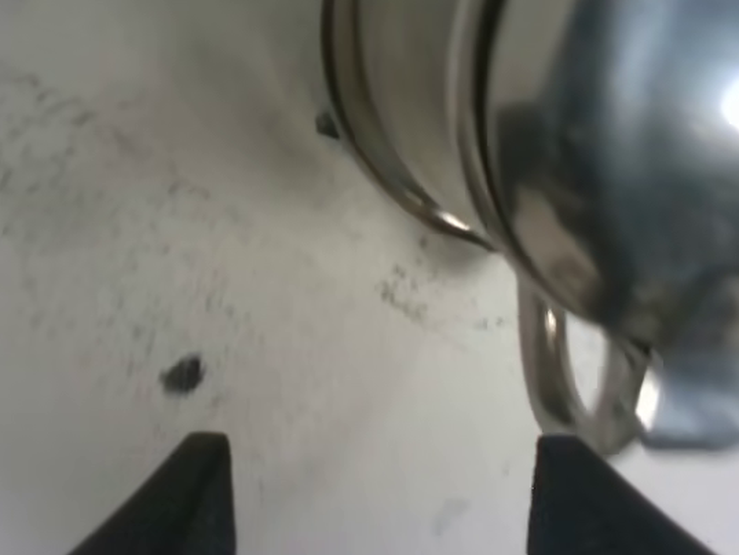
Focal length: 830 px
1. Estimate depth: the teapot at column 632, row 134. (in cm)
That's 8.5 cm.
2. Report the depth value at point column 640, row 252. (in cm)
Somewhere near 9.2 cm.
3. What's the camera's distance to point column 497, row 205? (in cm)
9.5 cm from the camera.
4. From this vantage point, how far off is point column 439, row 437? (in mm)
I'd estimate 210 mm.
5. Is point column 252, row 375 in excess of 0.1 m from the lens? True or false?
true
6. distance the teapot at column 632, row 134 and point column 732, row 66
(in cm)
Somewhere around 1.1 cm.
